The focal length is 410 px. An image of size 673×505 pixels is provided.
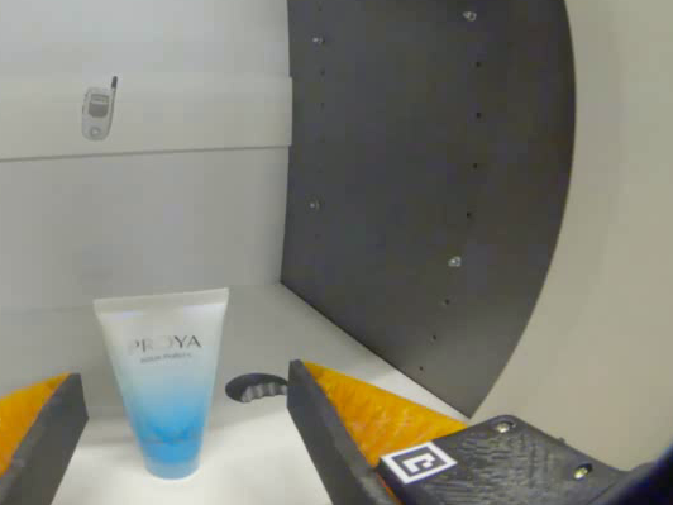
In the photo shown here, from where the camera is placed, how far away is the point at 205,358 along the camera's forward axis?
162 mm

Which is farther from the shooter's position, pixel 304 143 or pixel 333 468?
pixel 304 143

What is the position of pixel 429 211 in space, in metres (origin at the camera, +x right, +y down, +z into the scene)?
(0.065, -0.028, 0.274)

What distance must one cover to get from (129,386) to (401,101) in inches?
10.08

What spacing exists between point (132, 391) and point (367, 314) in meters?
0.223

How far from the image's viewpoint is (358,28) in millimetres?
276

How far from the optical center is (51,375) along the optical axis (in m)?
0.240

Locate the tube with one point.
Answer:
(166, 382)

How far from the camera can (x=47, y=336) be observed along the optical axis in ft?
0.929

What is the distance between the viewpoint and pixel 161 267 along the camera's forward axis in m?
0.379

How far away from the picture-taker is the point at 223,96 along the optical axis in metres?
0.345

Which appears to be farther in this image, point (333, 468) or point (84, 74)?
point (84, 74)

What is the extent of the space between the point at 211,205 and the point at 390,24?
0.254m

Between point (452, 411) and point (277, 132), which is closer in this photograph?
point (452, 411)

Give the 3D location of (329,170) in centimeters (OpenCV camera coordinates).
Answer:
(-0.5, -8.1, 35.4)

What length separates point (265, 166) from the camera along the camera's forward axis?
1.313 ft

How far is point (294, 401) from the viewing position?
6.27 inches

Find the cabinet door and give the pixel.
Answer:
(653,136)

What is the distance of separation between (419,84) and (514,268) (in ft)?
0.478
